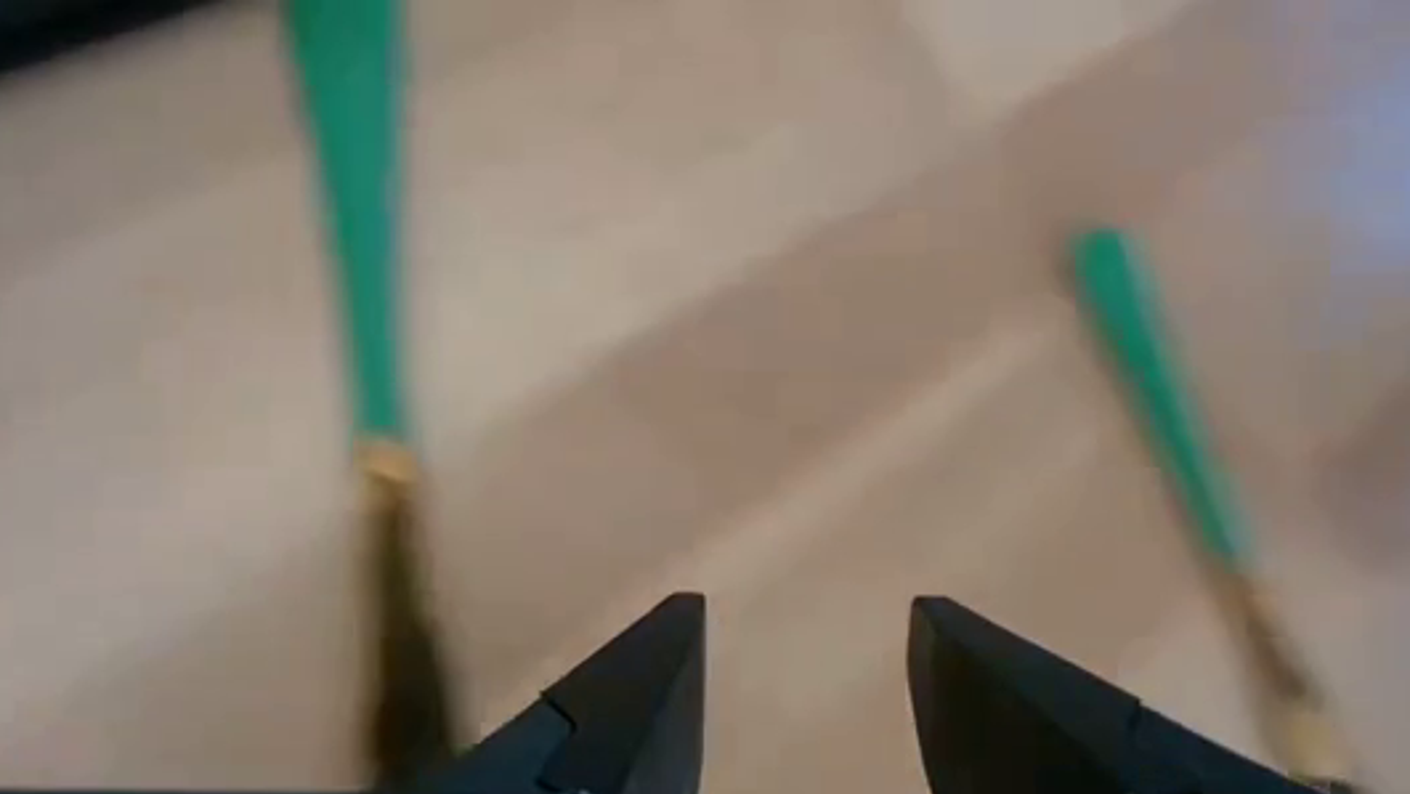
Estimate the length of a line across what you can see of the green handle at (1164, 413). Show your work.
Actual span ≈ 10.2 cm
Edges: (1094, 231), (1222, 563)
Span in pixels = sqrt((1222 - 1094)^2 + (563 - 231)^2) = 356 px
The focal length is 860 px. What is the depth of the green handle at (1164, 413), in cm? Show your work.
Depth = focal length * actual span / span in pixels = 860 * 10.2 / 356 = 24.6 cm
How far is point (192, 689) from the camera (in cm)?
15.5
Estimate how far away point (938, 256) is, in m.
0.224
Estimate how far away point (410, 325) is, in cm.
17.6
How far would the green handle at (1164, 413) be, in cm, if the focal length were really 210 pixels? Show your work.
Depth = focal length * actual span / span in pixels = 210 * 10.2 / 356 = 6.0 cm
